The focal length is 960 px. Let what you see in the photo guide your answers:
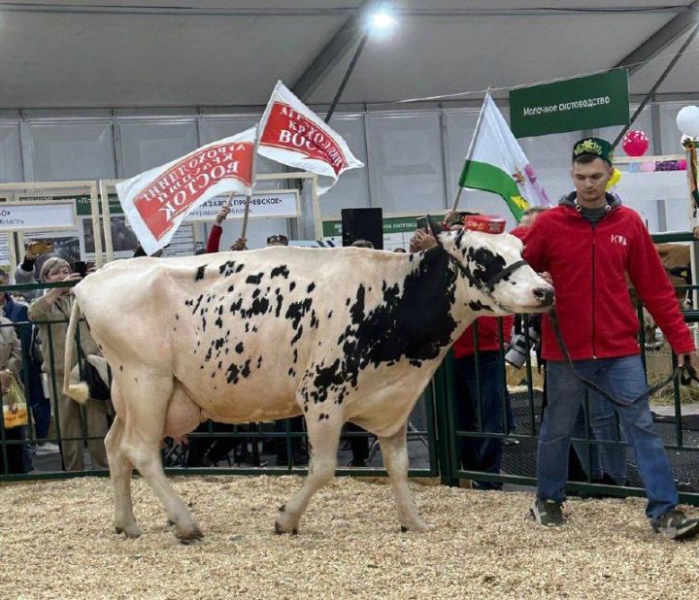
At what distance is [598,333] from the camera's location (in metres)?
4.66

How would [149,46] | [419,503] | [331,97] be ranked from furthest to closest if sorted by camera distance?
[331,97] > [149,46] > [419,503]

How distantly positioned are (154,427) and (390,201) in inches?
707

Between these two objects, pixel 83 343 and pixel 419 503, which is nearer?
pixel 419 503

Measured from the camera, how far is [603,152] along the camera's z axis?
4.64 metres

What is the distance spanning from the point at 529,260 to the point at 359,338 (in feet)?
3.04

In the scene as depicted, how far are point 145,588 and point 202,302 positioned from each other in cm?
155

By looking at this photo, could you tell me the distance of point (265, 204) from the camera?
13.8 meters

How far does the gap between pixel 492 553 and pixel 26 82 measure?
1675 centimetres

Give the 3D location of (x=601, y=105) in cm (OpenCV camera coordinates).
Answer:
(210, -163, 804)

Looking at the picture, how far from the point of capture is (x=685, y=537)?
4.41 metres

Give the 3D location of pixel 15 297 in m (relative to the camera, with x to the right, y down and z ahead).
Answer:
(-3.65, -0.03, 10.49)

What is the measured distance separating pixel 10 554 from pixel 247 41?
47.3 ft

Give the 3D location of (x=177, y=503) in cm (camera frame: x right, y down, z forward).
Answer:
(-87, 103, 489)

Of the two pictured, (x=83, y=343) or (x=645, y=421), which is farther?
(x=83, y=343)

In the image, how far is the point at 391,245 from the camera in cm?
1933

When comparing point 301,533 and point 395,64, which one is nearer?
point 301,533

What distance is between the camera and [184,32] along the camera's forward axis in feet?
56.5

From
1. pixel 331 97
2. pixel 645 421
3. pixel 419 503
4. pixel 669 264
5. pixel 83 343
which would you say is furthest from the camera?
pixel 331 97

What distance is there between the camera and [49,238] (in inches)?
697

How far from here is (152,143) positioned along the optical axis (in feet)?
69.7

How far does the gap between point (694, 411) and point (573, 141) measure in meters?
15.7

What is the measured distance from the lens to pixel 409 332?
4.81m
